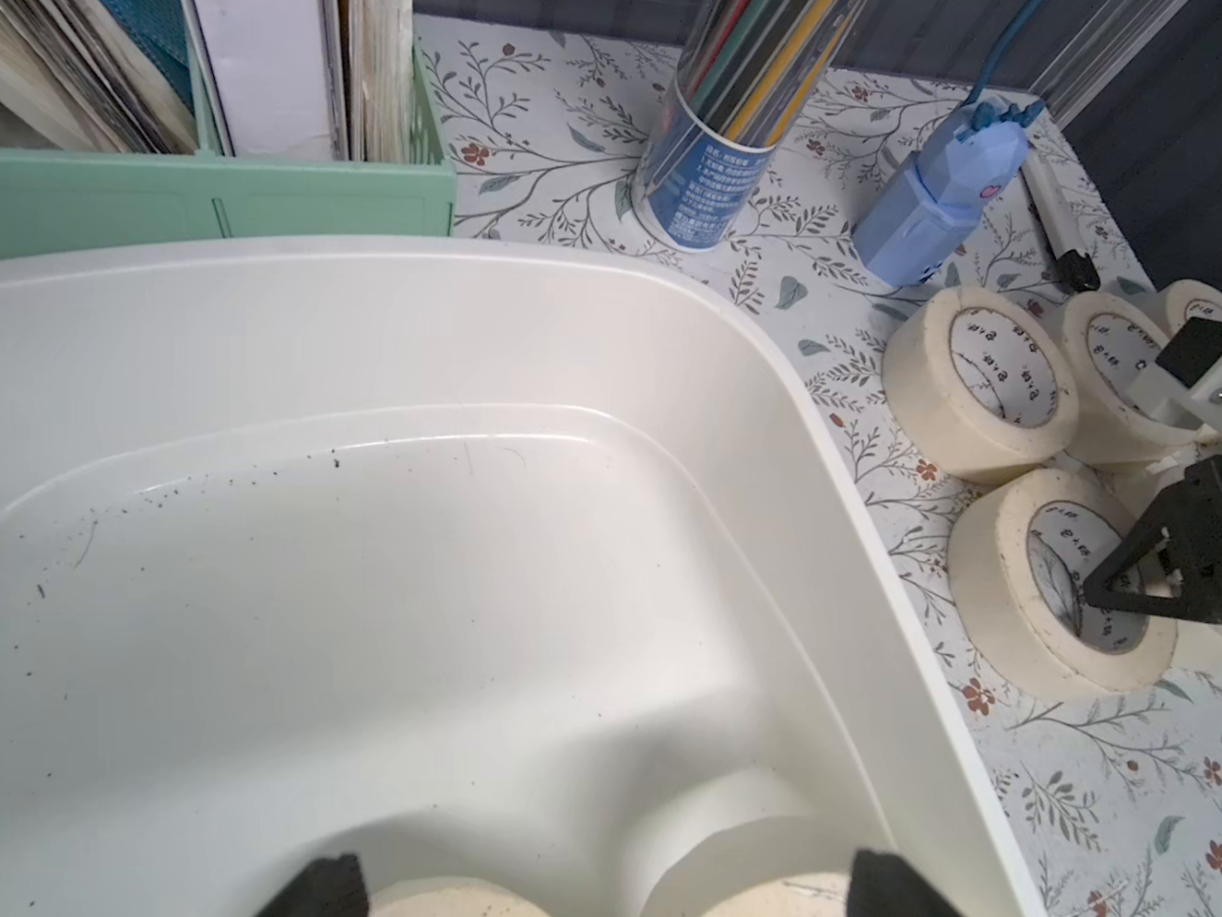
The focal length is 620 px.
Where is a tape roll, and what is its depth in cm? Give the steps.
Location: (978, 403)
Endpoints: (918, 312), (1040, 461)
Span in the image = √((1040 - 918)² + (461 - 312)²) = 193 px
True span ≈ 10.6 cm
Distance = focal length × true span / span in the image = 620 × 10.6 / 193 = 34.1 cm
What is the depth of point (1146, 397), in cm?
36.1
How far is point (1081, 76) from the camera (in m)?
0.61
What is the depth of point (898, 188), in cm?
39.6
